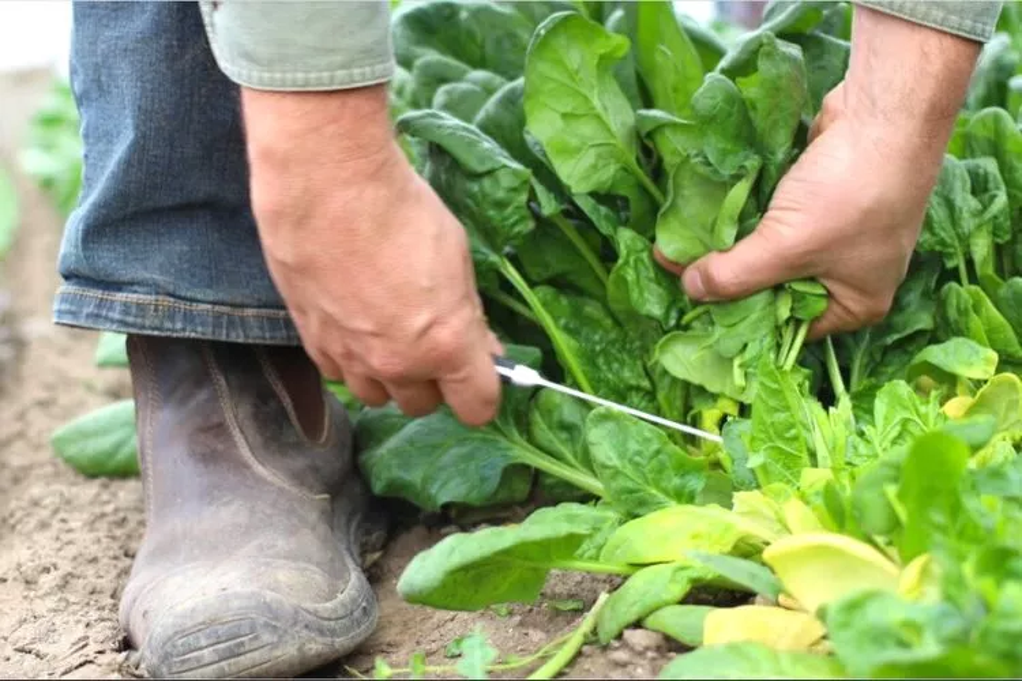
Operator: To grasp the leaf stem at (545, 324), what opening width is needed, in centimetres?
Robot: It measures about 0.7 cm.
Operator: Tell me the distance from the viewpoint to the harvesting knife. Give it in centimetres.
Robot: Roughly 101.0 cm from the viewpoint.
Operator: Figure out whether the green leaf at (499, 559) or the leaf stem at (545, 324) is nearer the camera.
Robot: The green leaf sits closer.
